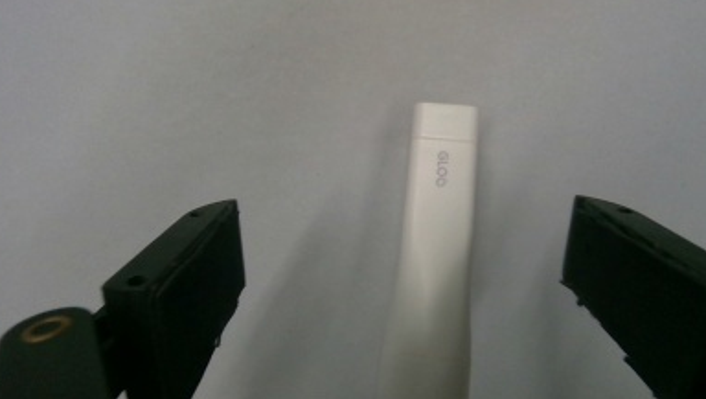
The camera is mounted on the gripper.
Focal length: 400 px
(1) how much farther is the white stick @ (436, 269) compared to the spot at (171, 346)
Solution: approximately 4.2 cm
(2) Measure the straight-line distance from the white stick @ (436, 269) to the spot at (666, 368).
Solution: approximately 5.3 cm
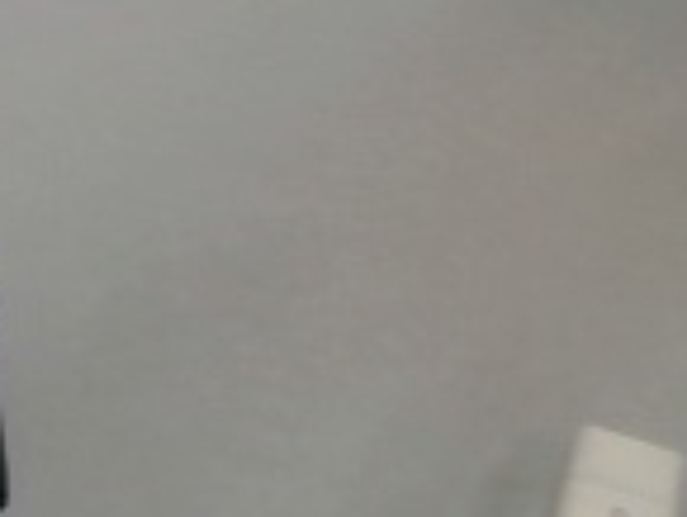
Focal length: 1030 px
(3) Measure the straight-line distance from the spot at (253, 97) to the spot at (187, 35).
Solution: approximately 3.3 cm
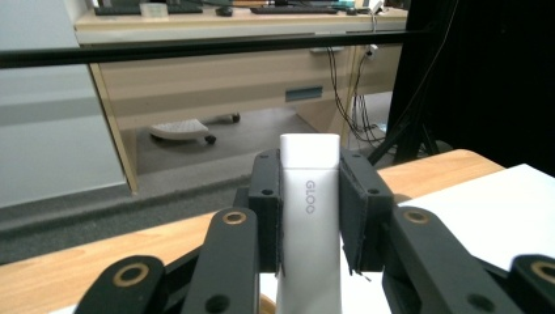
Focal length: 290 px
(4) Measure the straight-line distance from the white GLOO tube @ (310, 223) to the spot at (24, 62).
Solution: approximately 93.7 cm
